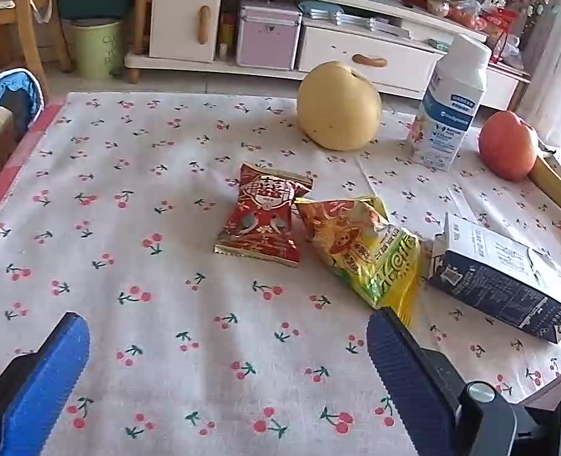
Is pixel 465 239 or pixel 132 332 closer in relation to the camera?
pixel 132 332

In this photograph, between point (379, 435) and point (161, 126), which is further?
point (161, 126)

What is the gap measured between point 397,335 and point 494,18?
1795mm

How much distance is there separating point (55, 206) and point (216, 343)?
154mm

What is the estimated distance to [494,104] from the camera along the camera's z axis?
1.549m

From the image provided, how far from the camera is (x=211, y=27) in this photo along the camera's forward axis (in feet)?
3.884

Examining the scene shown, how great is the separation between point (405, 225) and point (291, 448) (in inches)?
7.58

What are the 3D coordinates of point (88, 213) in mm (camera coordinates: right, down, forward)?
(-131, -9, 235)

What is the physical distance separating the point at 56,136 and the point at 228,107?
17.5 cm

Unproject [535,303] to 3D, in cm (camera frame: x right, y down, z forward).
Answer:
(18.4, 5.5, 22.0)

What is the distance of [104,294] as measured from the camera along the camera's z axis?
0.196m

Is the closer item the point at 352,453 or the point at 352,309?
the point at 352,453

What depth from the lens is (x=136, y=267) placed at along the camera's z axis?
216 millimetres

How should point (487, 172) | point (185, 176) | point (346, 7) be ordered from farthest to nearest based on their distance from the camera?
point (346, 7), point (487, 172), point (185, 176)

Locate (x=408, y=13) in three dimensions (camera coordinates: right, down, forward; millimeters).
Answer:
(522, -808, 1228)

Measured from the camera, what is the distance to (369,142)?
0.375 m

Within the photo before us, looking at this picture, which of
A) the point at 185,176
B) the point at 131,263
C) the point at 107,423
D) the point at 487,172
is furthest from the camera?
the point at 487,172

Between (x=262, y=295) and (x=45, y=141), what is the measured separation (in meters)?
0.239

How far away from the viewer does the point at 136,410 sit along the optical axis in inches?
6.12

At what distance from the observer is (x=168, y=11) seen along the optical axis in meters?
1.118

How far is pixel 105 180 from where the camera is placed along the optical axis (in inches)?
10.34

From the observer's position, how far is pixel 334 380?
0.189 meters

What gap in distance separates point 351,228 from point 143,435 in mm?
170
